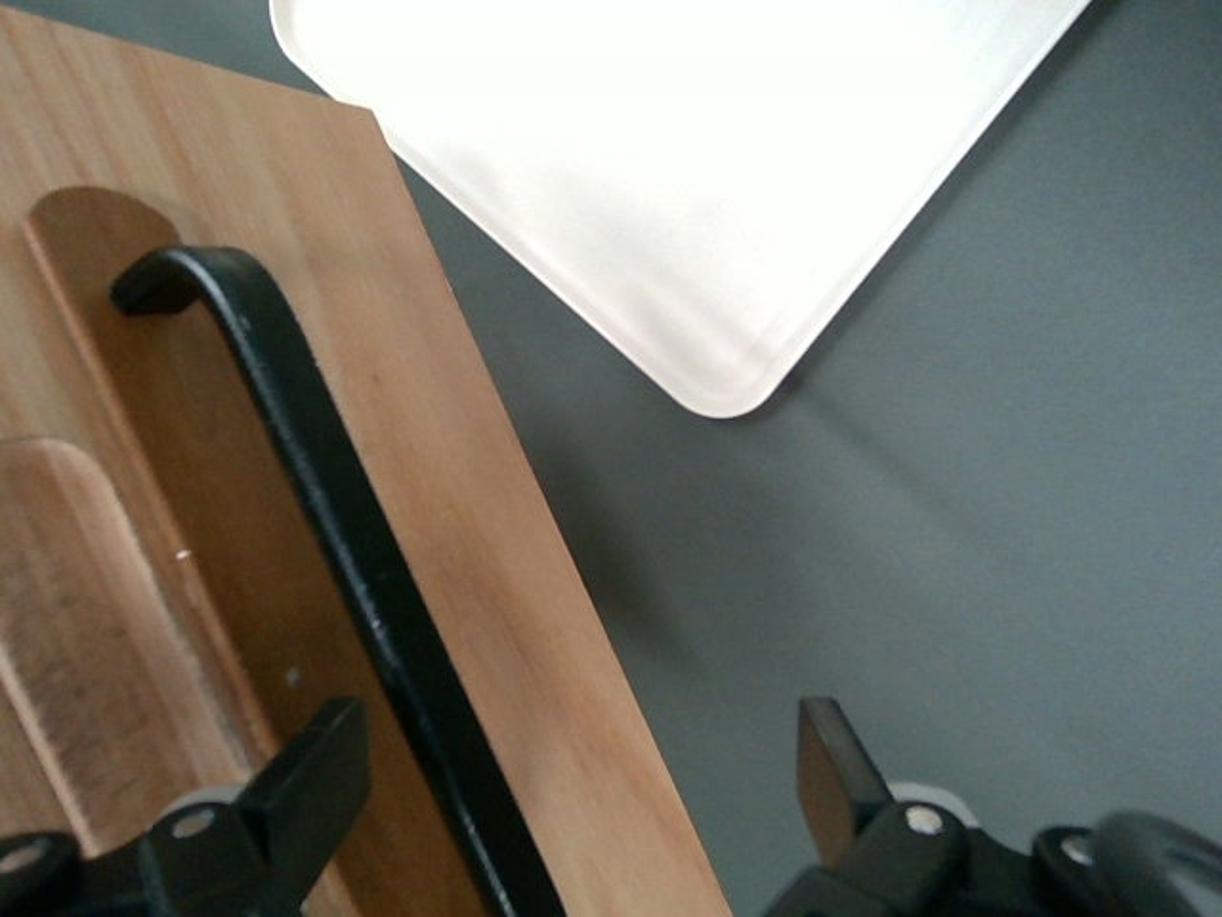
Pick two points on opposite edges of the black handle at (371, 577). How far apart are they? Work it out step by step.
True size ≈ 13.4 cm
Edge pixels: (166, 247), (530, 833)
Size in the image = √((530 - 166)² + (833 - 247)²) = 690 px
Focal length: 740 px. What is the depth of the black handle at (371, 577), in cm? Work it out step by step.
Distance from the camera = focal length · true size / size in the image = 740 · 13.4 / 690 = 14.4 cm
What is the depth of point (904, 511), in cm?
34.8
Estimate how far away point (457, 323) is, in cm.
24.0
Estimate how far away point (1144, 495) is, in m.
0.30
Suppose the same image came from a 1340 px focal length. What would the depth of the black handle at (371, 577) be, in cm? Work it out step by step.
Distance from the camera = focal length · true size / size in the image = 1340 · 13.4 / 690 = 26.0 cm
